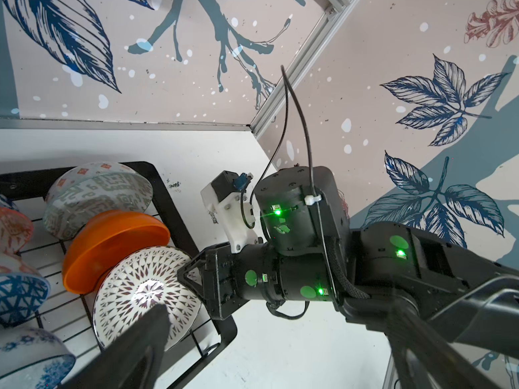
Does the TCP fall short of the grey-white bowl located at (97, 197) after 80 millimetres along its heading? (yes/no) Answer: yes
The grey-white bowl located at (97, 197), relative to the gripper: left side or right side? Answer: It's left for the grey-white bowl located at (97, 197).
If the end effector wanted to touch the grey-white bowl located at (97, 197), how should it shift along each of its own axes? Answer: Move the gripper 224 millimetres left, 53 millimetres down and 188 millimetres forward.
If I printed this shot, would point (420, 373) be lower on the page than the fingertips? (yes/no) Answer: Yes.
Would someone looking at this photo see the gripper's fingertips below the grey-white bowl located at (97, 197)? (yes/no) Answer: Yes.
